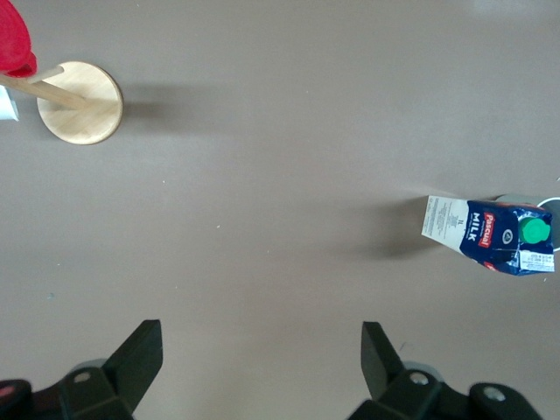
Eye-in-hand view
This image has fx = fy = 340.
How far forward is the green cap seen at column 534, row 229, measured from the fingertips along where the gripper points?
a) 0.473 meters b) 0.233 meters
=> b)
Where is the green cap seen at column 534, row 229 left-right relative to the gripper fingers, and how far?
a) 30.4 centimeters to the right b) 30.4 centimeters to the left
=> a)
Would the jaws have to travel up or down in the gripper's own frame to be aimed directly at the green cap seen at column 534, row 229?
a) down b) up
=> b)
